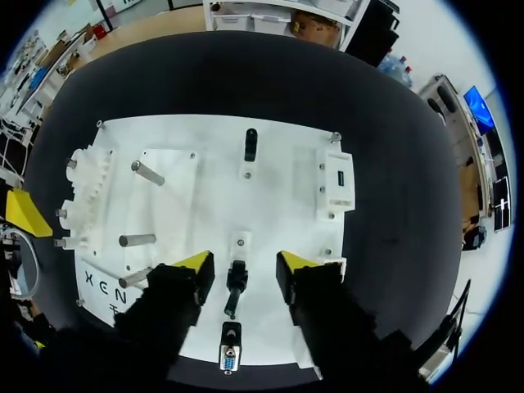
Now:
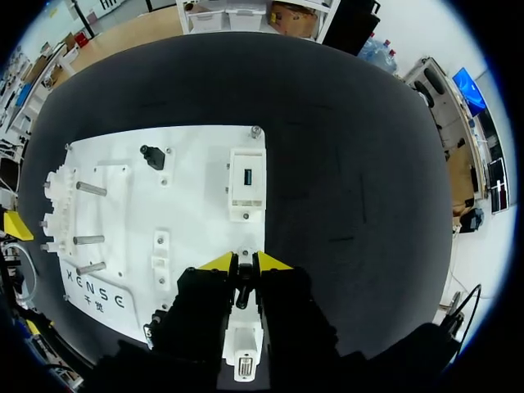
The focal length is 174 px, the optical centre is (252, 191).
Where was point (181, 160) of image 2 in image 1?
[265, 155]
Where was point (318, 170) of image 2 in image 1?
[376, 179]
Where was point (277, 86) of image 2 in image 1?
[340, 97]
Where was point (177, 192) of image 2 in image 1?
[261, 188]
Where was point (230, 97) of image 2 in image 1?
[303, 101]
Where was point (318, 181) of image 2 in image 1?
[376, 188]
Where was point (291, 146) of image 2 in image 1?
[357, 154]
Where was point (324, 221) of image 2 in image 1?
[380, 223]
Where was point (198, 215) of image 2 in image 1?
[285, 213]
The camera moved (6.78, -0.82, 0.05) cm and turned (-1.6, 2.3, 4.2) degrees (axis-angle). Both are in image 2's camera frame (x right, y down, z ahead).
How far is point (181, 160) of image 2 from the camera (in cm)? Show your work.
Same point in image 1: (265, 155)
Lens distortion: too large to triangulate
Depth by eye ≈ 14.8 cm
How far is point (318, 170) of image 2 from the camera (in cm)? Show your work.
Same point in image 1: (376, 179)
Lens distortion: too large to triangulate
Depth by eye ≈ 16.8 cm
